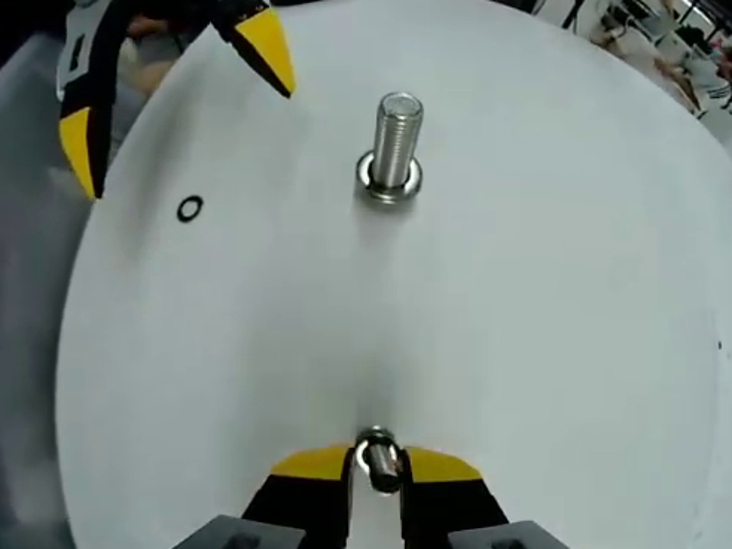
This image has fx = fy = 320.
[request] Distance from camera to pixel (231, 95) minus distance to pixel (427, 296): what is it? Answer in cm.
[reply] 5 centimetres
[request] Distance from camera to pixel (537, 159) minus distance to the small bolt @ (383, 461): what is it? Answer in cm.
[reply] 8 centimetres
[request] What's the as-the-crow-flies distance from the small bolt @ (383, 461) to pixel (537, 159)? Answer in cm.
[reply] 22 centimetres
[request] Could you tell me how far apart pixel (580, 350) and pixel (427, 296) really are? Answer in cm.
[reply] 10 centimetres
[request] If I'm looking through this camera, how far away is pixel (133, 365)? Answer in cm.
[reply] 14 centimetres
